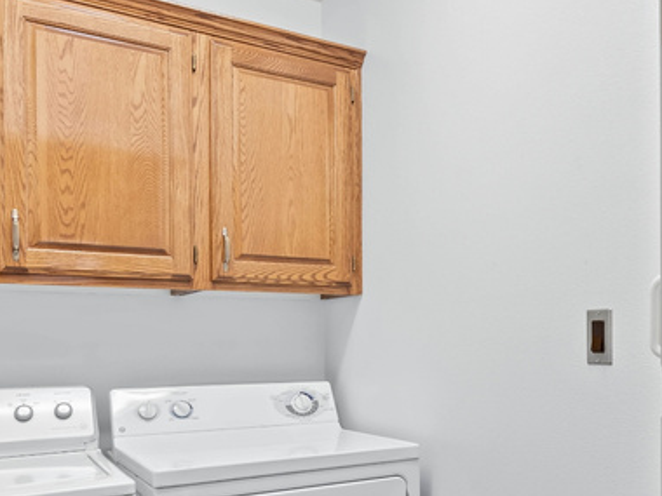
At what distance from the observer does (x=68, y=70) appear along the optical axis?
223cm

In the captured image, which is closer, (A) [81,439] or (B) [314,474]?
(B) [314,474]

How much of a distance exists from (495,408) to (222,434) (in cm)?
93

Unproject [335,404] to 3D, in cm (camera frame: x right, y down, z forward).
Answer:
(3, 55, 252)

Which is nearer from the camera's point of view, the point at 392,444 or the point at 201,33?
the point at 392,444

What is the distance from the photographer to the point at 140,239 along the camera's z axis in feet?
7.34

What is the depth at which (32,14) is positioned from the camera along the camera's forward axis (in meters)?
2.22

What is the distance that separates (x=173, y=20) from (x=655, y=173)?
1553 mm

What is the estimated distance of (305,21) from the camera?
290 cm

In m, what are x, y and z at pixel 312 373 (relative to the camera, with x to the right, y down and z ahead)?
(-0.05, 0.47, 2.70)

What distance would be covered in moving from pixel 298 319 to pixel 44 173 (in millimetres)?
937

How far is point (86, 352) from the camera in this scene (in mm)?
2399

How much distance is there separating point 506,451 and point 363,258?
96 cm

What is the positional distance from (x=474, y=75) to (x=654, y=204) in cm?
72

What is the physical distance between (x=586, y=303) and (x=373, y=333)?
100 cm

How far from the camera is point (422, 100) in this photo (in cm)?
213

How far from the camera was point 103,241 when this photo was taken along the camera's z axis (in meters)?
2.20

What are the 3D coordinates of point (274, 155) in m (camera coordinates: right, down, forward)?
(-0.15, -0.26, 2.42)

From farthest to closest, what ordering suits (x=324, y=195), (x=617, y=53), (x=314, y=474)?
(x=324, y=195)
(x=314, y=474)
(x=617, y=53)

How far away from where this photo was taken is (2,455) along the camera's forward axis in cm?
199

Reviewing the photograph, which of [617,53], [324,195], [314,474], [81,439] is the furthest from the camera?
[324,195]

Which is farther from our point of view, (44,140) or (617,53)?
(44,140)

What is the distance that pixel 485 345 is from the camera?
1738mm
